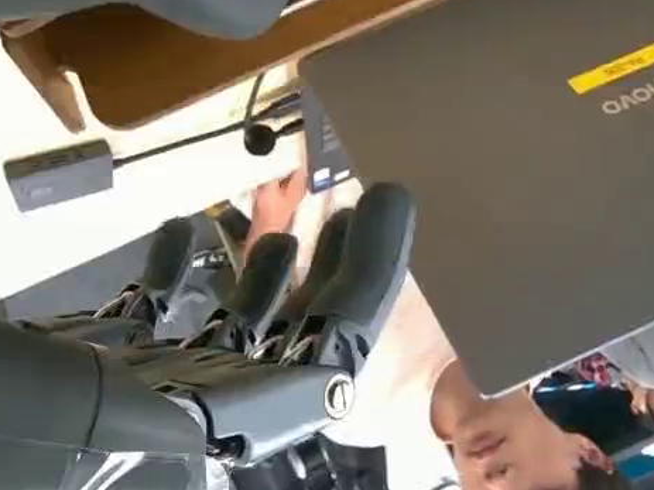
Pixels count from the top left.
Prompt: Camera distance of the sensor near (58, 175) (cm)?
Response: About 41.9 cm.

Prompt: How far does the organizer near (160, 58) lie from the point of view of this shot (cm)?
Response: About 16.6 cm.

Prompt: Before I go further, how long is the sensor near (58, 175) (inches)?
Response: About 2.8 in.

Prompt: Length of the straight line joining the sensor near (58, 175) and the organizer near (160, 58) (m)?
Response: About 0.282 m.

